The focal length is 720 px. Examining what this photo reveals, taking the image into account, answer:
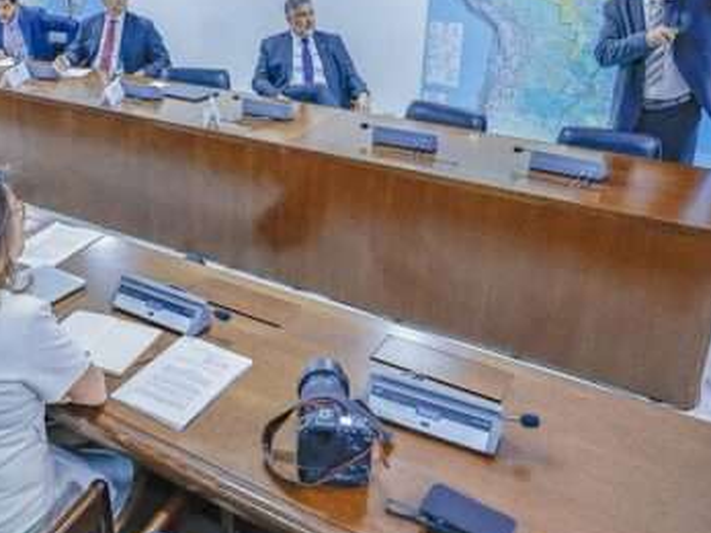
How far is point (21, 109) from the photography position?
150 inches

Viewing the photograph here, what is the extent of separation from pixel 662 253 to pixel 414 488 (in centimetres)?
166

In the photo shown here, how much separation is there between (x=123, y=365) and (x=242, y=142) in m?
1.79

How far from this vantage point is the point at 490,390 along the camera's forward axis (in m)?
1.68

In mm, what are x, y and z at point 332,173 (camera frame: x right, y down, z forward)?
(-109, -402, 3102)

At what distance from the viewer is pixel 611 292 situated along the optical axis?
113 inches

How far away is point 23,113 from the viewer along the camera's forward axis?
3.82 metres

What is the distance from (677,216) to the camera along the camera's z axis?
269 cm

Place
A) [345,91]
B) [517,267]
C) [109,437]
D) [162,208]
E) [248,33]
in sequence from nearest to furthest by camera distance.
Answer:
[109,437] → [517,267] → [162,208] → [345,91] → [248,33]

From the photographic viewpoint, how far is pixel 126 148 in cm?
356

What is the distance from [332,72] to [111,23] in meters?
1.59

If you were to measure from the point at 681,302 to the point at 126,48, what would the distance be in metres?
3.60

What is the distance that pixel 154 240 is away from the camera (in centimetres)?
372

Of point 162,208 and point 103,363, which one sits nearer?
point 103,363

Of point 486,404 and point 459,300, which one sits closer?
point 486,404

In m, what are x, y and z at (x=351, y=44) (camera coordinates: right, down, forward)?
(-0.05, -1.72, 5.53)

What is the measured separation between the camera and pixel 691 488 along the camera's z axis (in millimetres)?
1506

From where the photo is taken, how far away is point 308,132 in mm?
3333

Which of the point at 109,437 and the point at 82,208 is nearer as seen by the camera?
the point at 109,437

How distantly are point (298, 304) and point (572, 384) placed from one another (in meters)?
0.66

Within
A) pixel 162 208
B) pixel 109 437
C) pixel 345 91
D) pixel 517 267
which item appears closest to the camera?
pixel 109 437

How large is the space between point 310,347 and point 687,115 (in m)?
2.88

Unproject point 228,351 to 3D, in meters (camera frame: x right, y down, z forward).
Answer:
(-0.31, 0.20, 1.71)
